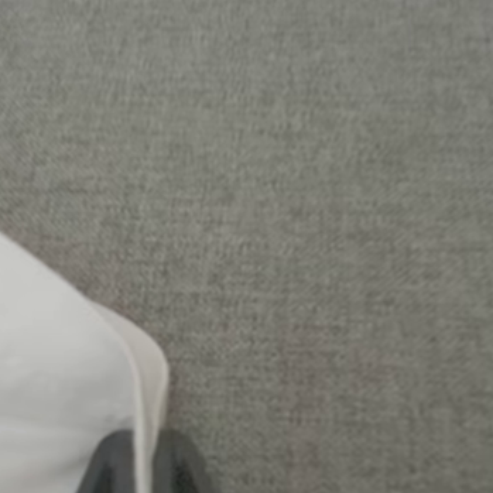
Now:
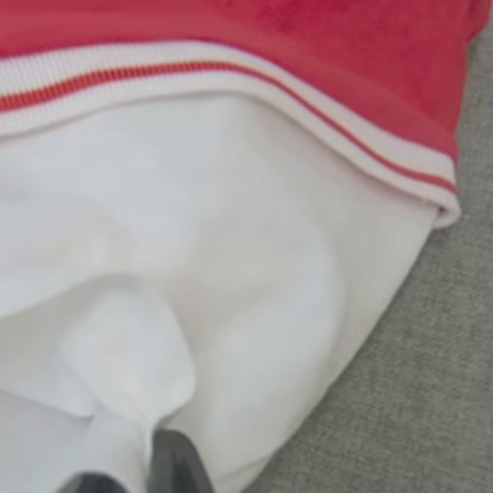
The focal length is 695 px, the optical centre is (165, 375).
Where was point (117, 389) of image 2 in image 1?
moved
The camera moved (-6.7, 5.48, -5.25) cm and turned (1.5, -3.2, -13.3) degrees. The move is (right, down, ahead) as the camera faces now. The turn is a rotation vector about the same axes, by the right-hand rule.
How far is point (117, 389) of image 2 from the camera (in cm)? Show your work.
In image 1: it moved, so can't triangulate
Depth ≈ 10.4 cm
